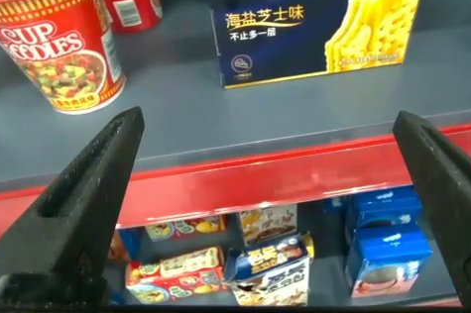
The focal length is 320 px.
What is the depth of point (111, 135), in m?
0.11
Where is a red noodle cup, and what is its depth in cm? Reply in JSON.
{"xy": [51, 37], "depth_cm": 22.4}
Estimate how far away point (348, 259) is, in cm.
54.7
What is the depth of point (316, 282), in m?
0.58
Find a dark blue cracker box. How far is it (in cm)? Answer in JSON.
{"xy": [316, 21], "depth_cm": 25.2}
